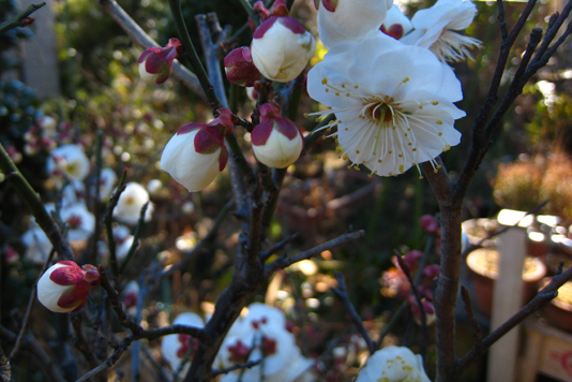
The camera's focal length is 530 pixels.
Input: Let me know the depth of the thin twig seen at (351, 310).
Output: about 5 inches
Input: Let me know the depth of the open white flower seen at (388, 102).
Output: about 4 inches
Input: What's the depth of the green stem seen at (176, 9) in this frame?
Output: about 3 inches
Input: Let me know the depth of pixel (451, 93).
Output: about 3 inches
Input: camera to pixel (359, 134) distance pls
Output: about 4 inches
Input: Pixel (277, 28) is less than 5 inches from camera, true? Reply YES or NO.
Output: YES
Input: If I'm looking through this camera, how far away is pixel (441, 96)?
Output: about 3 inches
